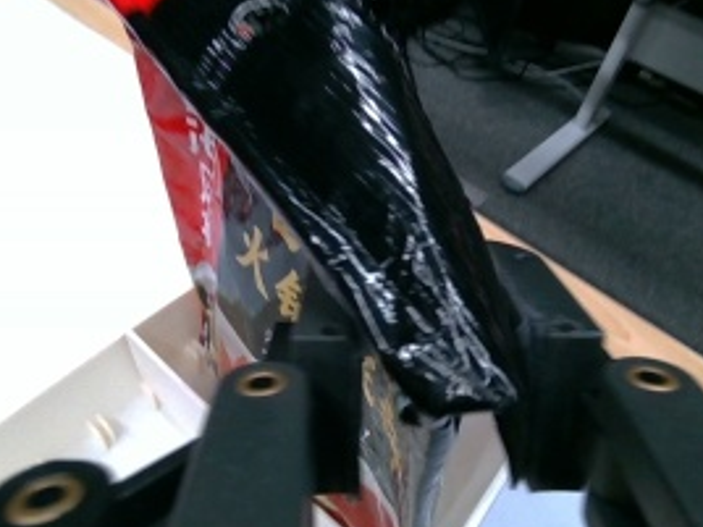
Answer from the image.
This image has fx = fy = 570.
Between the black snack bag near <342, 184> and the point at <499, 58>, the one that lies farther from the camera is the point at <499, 58>.
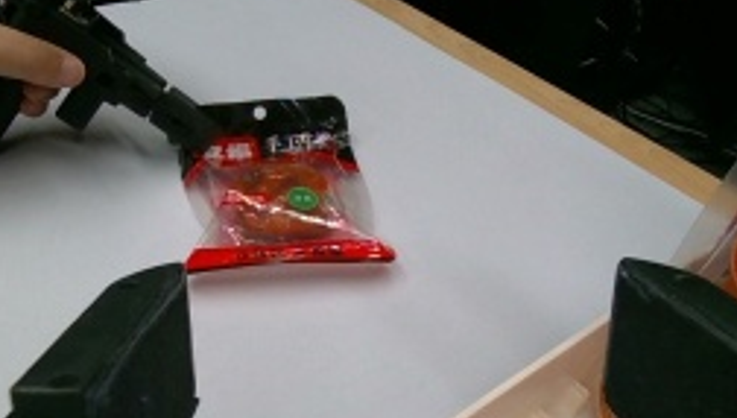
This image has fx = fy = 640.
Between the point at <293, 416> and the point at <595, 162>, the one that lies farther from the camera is the point at <595, 162>.
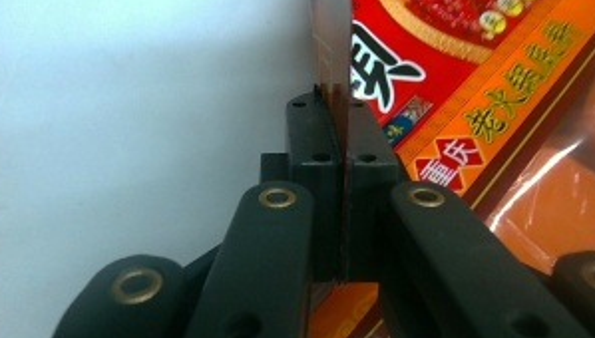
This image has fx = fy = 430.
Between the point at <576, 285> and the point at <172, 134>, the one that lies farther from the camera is the point at <172, 134>.
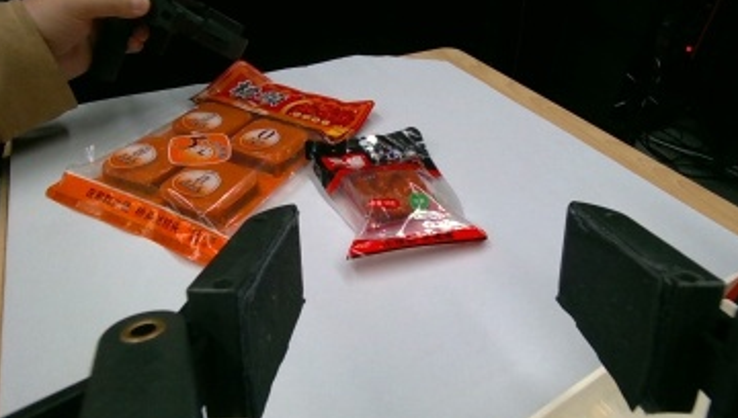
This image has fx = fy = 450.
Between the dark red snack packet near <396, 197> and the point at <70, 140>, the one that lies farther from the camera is the point at <70, 140>.
